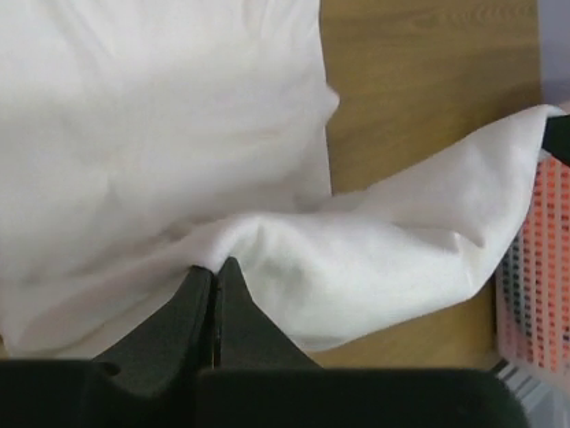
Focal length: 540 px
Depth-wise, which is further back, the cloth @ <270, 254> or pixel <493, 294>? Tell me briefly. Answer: Probably pixel <493, 294>.
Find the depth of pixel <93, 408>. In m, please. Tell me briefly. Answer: Depth: 0.038 metres.
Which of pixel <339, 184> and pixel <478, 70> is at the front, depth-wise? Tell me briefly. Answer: Pixel <339, 184> is closer to the camera.
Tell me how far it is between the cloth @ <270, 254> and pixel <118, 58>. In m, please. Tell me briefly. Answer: Straight line: 0.191 metres.
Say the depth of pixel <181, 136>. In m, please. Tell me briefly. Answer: Pixel <181, 136> sits about 0.332 metres away.
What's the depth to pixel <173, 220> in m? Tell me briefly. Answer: Maybe 0.333 metres.
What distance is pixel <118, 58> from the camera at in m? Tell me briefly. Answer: Roughly 0.298 metres from the viewpoint.
